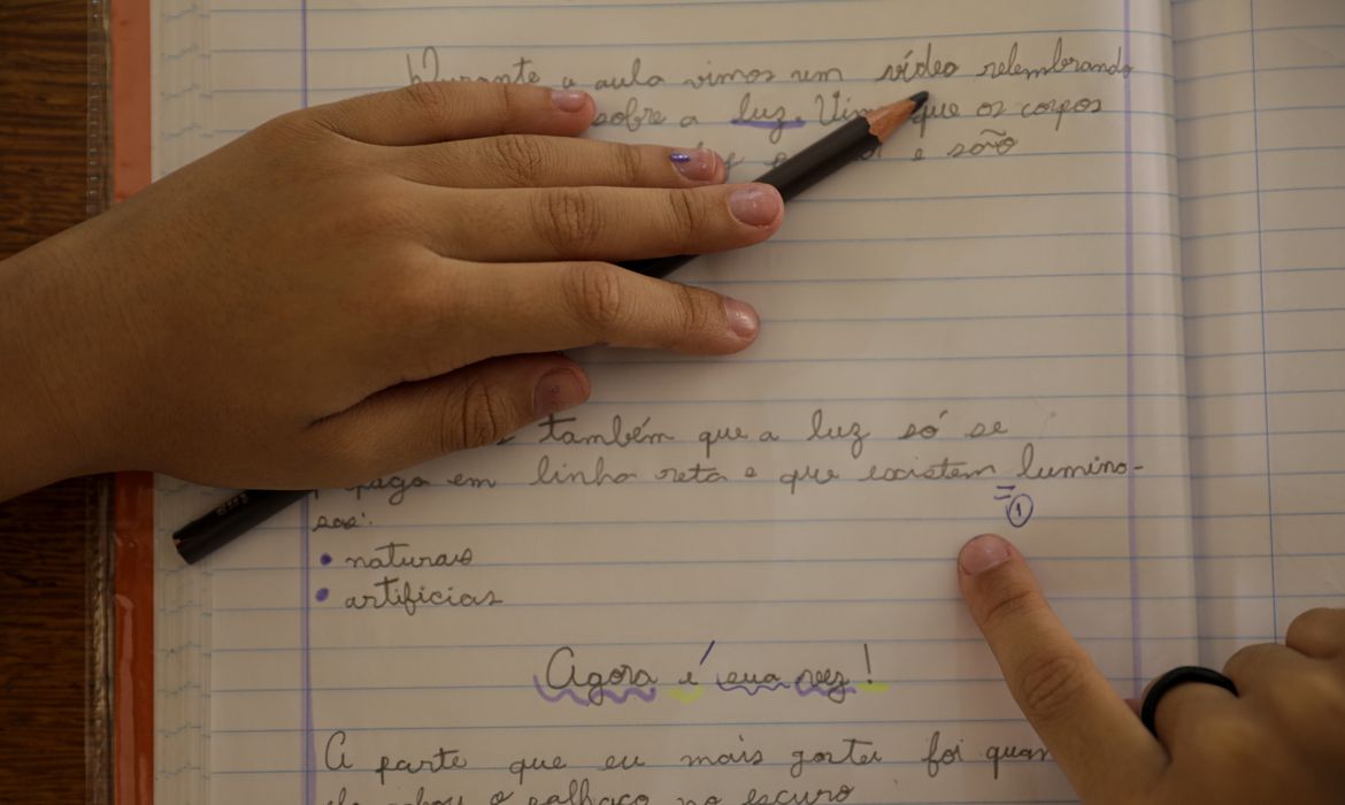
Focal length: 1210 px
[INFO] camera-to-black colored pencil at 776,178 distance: 9 inches
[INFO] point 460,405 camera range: 9 inches
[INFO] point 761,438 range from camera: 10 inches
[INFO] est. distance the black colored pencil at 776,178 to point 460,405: 3 inches
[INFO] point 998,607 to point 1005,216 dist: 3 inches
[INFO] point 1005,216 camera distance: 10 inches
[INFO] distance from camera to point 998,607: 9 inches
